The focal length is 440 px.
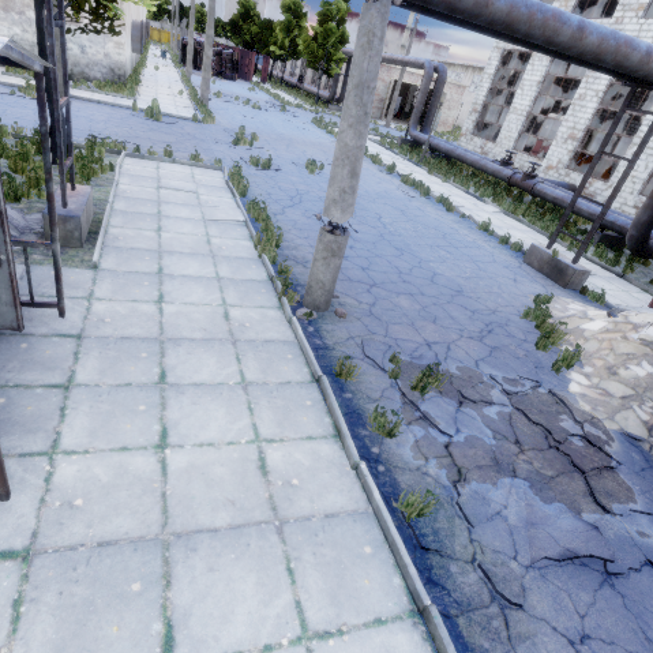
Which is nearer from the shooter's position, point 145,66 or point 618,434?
point 618,434

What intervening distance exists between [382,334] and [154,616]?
5.38m

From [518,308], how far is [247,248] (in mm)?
6235

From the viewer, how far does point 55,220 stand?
5.15m

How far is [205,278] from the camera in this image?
7.77 metres

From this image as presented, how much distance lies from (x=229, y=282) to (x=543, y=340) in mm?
5908

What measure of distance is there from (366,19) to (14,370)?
636 centimetres

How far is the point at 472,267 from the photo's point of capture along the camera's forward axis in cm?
1188

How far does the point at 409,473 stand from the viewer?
16.3 feet

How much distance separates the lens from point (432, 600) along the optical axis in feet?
12.3

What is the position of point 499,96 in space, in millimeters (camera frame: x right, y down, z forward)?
(11937, -15965, 31344)

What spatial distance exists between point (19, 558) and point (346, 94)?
6.67 metres

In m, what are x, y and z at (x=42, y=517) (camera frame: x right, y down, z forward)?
(-2.38, 1.60, 3.50)

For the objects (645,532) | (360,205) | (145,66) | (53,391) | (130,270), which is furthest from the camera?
(145,66)

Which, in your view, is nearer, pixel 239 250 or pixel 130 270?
pixel 130 270

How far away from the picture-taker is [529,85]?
87.6ft

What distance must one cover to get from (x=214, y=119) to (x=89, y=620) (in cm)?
2319

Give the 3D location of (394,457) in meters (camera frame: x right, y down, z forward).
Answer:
(0.79, 1.54, 5.12)

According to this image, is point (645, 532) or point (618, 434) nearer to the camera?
point (645, 532)

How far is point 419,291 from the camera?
9.64 meters

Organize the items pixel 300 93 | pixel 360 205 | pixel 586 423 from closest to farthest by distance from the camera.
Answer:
pixel 586 423, pixel 360 205, pixel 300 93

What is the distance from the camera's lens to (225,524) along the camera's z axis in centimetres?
387

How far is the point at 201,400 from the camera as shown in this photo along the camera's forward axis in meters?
5.13
